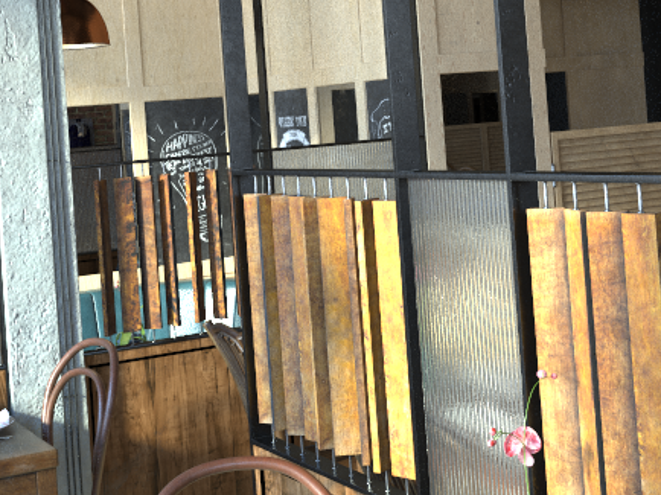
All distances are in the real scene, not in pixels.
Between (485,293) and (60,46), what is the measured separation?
2.43 meters

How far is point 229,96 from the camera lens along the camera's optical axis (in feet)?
9.73

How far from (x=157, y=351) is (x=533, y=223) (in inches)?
104

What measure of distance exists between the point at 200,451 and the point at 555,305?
273 cm

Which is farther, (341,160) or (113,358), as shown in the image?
(341,160)

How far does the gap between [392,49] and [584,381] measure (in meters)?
0.69

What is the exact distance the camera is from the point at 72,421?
4.32 meters

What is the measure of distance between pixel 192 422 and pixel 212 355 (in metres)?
0.22

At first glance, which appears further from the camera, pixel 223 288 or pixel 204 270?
pixel 204 270

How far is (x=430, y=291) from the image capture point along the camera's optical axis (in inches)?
91.2

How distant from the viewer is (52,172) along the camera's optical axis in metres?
4.23

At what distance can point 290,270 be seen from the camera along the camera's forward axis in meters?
2.83

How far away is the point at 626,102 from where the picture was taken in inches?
261

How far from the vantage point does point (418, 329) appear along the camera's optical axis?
2.37 m

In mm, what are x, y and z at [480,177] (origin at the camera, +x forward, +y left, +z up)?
(2105, -236, 110)

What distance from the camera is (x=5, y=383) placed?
4.25 m

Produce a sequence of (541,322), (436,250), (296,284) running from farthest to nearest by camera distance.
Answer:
1. (296,284)
2. (436,250)
3. (541,322)

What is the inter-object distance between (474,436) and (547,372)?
26 cm

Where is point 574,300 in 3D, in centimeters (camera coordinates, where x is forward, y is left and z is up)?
(197, -36, -8)

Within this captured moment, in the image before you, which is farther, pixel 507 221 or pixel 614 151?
pixel 614 151

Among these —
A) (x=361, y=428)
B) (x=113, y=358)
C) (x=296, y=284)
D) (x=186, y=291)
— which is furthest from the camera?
(x=186, y=291)

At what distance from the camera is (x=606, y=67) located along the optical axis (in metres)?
6.55

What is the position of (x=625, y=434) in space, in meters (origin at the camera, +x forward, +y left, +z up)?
(1.90, -0.41, -0.26)
